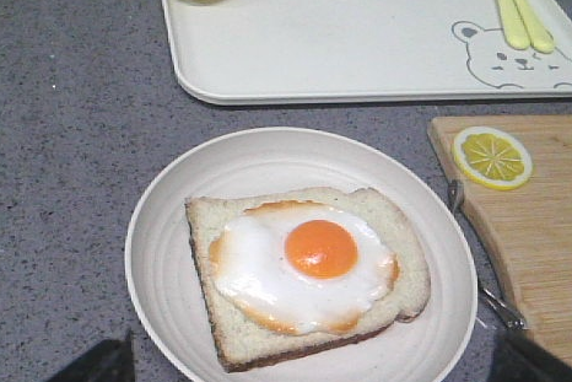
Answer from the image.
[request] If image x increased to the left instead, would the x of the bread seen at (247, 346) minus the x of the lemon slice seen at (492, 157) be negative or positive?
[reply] positive
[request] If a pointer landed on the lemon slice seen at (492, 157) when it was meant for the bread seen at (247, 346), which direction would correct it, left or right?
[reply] left
